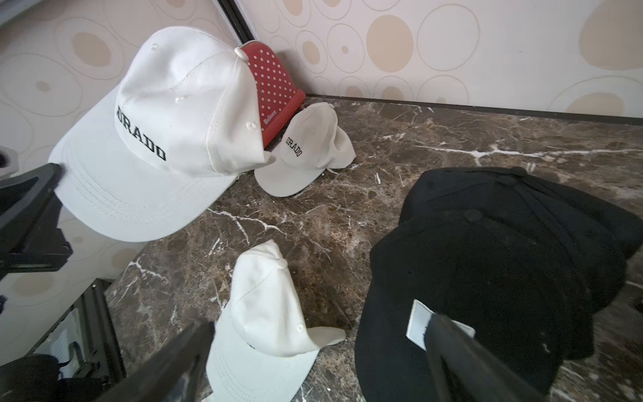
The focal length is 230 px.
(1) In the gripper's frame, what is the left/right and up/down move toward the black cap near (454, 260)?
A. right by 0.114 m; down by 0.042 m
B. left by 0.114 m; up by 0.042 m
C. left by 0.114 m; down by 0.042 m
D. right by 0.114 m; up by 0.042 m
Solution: A.
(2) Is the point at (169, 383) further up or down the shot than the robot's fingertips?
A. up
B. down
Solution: B.
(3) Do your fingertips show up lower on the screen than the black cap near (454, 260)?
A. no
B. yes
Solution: B.
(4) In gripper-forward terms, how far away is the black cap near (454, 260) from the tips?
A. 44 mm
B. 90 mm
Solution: B.
